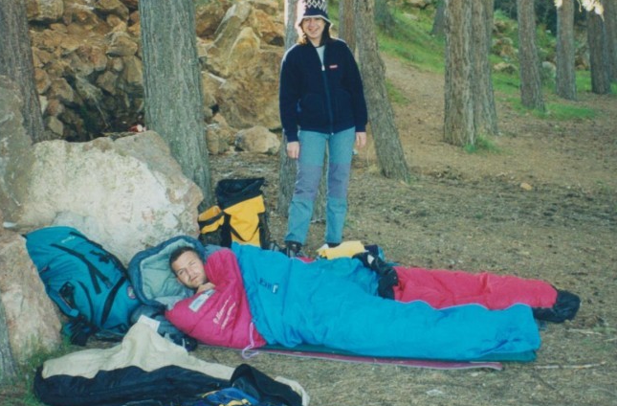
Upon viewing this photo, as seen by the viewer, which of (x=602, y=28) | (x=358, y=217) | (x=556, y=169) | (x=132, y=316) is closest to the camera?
(x=132, y=316)

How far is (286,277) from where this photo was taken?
5442 millimetres

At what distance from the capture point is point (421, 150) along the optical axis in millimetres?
13093

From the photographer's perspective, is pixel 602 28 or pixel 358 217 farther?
pixel 602 28

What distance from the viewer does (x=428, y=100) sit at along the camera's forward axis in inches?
716

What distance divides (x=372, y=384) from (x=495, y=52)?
25406 mm

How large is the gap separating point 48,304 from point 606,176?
9.39 m

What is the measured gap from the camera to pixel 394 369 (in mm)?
4962

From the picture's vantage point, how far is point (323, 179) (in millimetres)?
8414

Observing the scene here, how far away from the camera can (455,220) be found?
8794 millimetres

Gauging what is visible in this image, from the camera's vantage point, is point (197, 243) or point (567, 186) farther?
point (567, 186)

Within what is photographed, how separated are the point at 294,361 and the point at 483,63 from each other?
1083 cm

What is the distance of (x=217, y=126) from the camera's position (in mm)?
11460

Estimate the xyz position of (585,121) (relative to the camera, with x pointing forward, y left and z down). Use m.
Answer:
(18.53, -5.69, -1.68)

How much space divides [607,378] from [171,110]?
351 centimetres

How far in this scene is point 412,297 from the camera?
18.7 ft

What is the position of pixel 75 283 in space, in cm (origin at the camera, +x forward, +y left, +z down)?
(535, 134, 46)

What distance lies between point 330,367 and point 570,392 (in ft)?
4.19

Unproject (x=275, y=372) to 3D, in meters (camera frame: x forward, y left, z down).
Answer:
(4.92, 0.18, 0.91)

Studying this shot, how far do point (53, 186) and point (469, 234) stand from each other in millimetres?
3852

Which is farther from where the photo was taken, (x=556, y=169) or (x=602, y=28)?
(x=602, y=28)

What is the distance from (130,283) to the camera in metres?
5.50

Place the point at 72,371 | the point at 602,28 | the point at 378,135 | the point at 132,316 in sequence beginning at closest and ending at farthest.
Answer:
the point at 72,371 → the point at 132,316 → the point at 378,135 → the point at 602,28
